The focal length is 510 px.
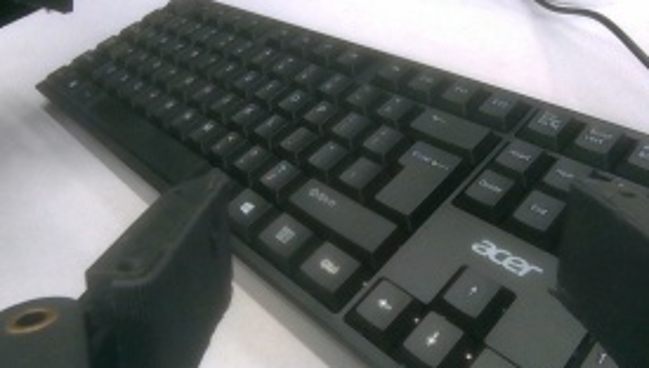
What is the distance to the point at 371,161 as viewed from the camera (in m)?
0.202

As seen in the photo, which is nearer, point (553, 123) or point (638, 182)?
point (638, 182)

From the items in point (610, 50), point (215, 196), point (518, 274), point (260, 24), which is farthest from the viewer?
point (260, 24)

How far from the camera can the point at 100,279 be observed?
0.067 meters

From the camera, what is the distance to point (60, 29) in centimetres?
44.9

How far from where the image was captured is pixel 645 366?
0.237 ft

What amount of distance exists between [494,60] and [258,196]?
0.150 metres

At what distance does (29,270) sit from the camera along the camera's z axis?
0.239 meters

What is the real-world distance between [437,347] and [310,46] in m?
0.187

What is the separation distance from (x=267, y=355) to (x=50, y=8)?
8.95 inches

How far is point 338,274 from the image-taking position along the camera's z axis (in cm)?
17.0

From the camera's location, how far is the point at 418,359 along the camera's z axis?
0.472 feet

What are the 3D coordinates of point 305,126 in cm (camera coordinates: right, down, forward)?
(-0.8, -2.6, 23.4)

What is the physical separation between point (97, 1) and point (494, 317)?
46.8 centimetres

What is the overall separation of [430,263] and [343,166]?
60 millimetres

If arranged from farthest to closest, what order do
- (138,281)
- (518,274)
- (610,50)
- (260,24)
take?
(260,24), (610,50), (518,274), (138,281)

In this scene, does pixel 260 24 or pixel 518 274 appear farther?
pixel 260 24

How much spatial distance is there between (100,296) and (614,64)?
0.835ft

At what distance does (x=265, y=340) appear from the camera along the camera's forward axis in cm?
18.3

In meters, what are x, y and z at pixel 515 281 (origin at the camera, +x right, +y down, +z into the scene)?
(0.058, 0.030, 0.154)

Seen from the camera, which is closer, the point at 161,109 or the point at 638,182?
the point at 638,182

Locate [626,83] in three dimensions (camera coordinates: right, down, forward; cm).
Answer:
(14.0, -4.7, 23.0)

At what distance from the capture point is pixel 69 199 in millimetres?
270
